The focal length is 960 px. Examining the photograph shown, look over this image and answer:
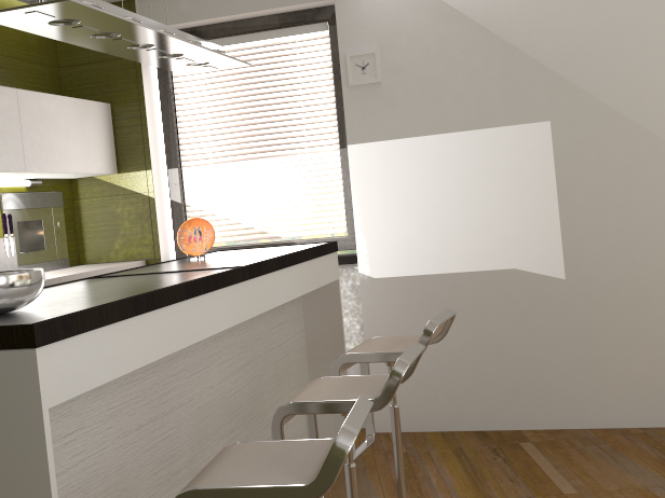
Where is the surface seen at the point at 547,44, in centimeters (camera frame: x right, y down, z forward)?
(112, -107, 511)

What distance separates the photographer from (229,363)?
12.6 feet

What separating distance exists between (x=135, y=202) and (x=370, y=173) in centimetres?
150

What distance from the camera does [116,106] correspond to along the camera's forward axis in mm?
5820

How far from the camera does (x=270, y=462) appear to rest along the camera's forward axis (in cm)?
224

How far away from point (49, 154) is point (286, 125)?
4.79 ft

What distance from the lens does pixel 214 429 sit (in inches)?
143

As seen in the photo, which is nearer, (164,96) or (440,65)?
(440,65)

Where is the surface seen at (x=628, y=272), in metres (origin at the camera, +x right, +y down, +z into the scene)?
(1.54, 0.12, 5.10)

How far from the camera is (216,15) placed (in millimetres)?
5633

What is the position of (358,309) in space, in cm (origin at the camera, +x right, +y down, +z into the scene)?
(15, 35, 556)

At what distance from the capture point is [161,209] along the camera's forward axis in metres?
5.89

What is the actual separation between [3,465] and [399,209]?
3.50 meters

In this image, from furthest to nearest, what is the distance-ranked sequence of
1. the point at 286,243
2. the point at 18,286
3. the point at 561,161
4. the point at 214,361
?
the point at 286,243 → the point at 561,161 → the point at 214,361 → the point at 18,286

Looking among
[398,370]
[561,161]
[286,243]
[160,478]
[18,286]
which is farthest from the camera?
[286,243]

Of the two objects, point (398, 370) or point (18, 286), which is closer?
point (18, 286)

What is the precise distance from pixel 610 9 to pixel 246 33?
6.86 ft

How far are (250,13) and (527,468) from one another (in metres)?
2.98

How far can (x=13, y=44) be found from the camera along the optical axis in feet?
17.7

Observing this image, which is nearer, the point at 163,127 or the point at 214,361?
the point at 214,361

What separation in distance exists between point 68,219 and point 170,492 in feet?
10.0

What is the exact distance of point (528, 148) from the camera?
5.17m

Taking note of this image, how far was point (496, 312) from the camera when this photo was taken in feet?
17.3
